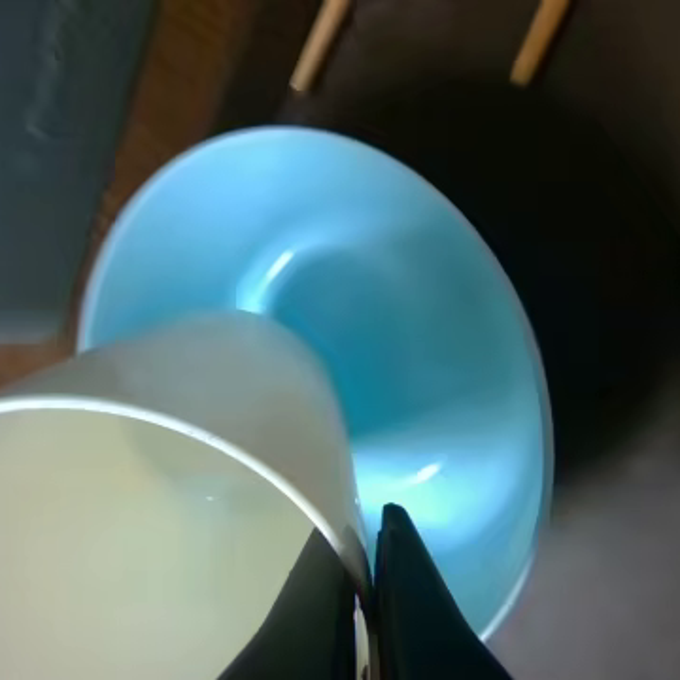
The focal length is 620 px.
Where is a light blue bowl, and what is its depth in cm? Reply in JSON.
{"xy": [288, 227], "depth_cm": 15.7}
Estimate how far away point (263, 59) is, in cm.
17.7
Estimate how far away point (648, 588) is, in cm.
13.7
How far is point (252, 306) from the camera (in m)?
0.172
